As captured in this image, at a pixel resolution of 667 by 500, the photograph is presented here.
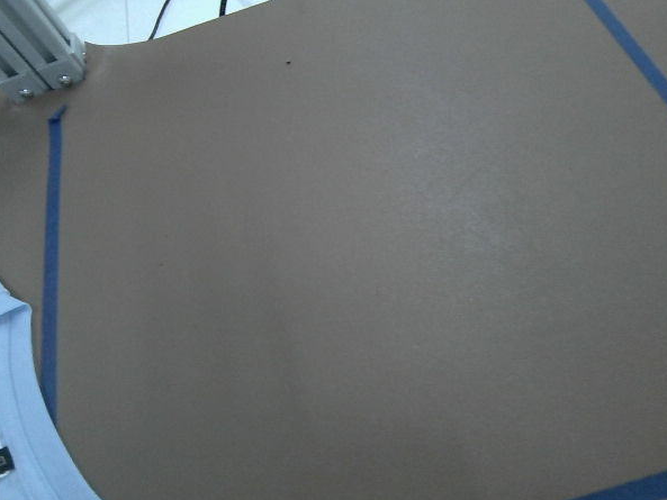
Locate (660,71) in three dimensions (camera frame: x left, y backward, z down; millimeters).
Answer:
(-202, -318, -111)

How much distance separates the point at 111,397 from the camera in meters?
0.288

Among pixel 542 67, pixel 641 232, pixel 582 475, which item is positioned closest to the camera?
pixel 582 475

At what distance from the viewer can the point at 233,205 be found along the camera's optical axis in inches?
13.15

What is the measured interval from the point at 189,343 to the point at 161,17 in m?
0.486

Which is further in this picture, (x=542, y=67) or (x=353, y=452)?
(x=542, y=67)

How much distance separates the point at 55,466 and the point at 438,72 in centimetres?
33.0

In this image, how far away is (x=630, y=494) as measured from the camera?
8.60 inches

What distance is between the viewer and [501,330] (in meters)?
0.263

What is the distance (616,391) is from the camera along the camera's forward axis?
239mm

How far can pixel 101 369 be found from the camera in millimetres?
297

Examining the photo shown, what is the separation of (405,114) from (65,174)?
24.5 cm

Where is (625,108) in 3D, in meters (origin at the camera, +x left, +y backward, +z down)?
(-0.176, -0.310, -0.085)

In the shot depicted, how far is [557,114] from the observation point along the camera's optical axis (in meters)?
0.318

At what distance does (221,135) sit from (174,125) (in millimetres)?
40

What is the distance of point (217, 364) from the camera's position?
0.285 meters

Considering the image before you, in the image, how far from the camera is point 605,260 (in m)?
0.269

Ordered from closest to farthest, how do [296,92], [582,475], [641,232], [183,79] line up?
[582,475], [641,232], [296,92], [183,79]

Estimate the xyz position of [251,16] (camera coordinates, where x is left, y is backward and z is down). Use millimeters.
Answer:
(66, -421, -189)

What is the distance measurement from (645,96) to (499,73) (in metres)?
0.087

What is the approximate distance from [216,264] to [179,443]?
0.102 m

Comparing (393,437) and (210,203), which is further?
(210,203)

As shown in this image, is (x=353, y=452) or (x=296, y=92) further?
(x=296, y=92)
